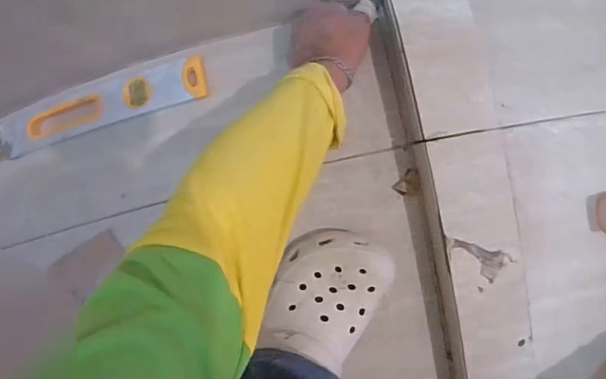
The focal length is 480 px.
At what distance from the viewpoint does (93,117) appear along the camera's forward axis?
21.37 inches

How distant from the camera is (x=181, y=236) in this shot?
0.855 ft

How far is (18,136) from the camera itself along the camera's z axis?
0.544 metres

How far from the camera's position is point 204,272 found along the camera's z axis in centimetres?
24.7

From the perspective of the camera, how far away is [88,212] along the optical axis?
56.5 cm

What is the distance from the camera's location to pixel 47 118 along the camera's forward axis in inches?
21.48

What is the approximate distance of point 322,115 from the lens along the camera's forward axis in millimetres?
387

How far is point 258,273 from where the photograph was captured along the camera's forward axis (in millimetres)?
282

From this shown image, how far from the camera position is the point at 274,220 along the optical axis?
308 millimetres

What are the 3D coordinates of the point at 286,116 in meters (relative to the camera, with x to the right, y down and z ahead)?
(-0.012, -0.055, 0.357)

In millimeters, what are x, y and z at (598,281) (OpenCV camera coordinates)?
(376, 111, 527)
